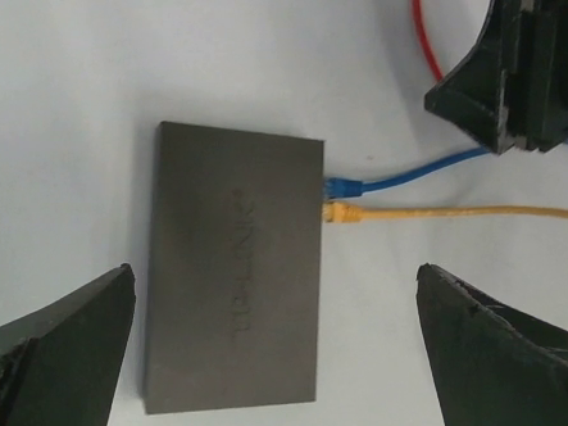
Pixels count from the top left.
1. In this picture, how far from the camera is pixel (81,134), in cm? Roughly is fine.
Around 28 centimetres
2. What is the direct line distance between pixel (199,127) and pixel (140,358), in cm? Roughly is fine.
Around 14 centimetres
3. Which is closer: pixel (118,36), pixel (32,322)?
Pixel (32,322)
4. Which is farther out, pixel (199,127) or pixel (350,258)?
Pixel (350,258)
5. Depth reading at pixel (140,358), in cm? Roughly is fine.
Around 29 centimetres
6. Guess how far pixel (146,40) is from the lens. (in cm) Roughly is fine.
Around 30 centimetres
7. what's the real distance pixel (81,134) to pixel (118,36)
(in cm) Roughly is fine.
Around 6 centimetres
